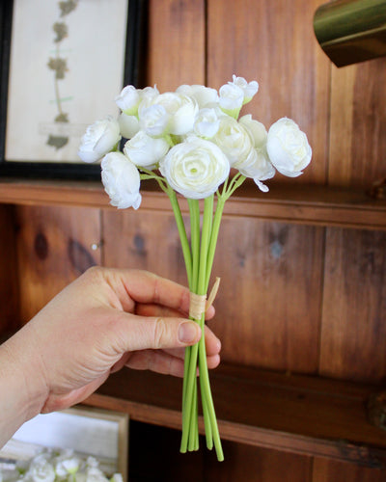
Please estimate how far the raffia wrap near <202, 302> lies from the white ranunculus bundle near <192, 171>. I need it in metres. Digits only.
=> 0.117
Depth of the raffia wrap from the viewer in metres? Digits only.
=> 0.581
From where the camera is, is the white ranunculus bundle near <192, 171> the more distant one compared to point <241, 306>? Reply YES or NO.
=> NO
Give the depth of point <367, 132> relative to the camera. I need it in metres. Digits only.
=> 0.754
